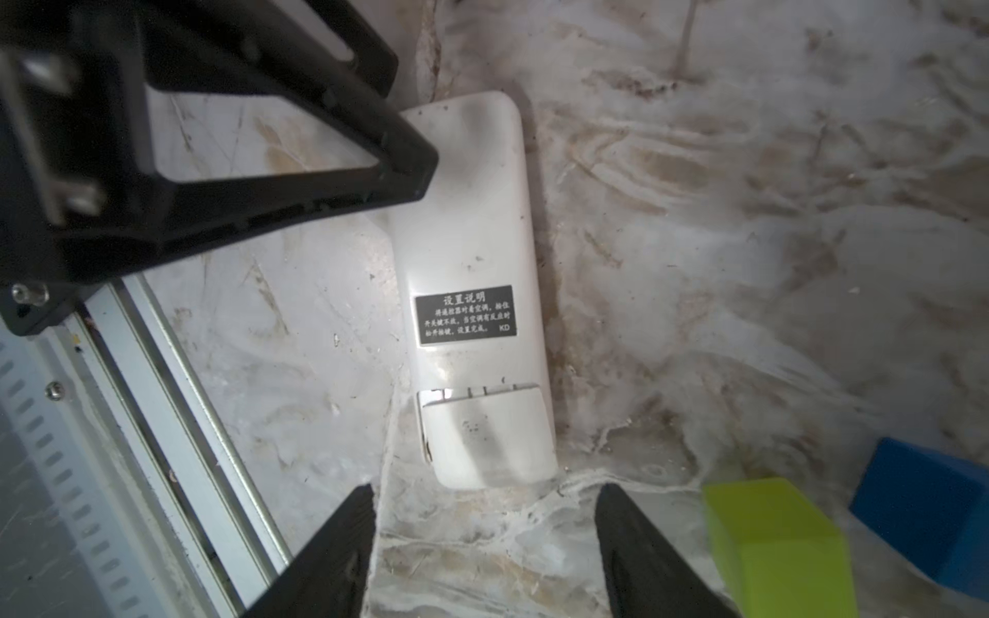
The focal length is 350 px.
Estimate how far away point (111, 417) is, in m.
0.190
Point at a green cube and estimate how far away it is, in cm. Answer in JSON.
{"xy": [778, 546], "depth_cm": 10.5}
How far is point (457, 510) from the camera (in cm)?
15.7
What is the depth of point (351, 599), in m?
0.080
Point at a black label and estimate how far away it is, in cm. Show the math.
Position in the image: (475, 314)
Edge pixels: (417, 321), (514, 310)
Size in pixels = sqrt((514 - 417)^2 + (321 - 310)^2) = 98 px
Physical size ≈ 3.7 cm
Distance from the camera = focal length * physical size / size in pixels = 350 * 3.7 / 98 = 13.2 cm
